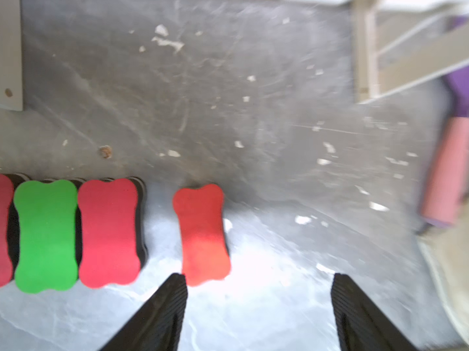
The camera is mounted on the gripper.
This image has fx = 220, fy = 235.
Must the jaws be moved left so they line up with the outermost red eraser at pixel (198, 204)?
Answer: Yes
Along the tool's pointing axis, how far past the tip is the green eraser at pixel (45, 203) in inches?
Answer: 2.4 inches
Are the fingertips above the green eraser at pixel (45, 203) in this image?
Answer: No
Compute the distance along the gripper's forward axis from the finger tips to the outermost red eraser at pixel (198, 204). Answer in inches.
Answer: 2.9 inches
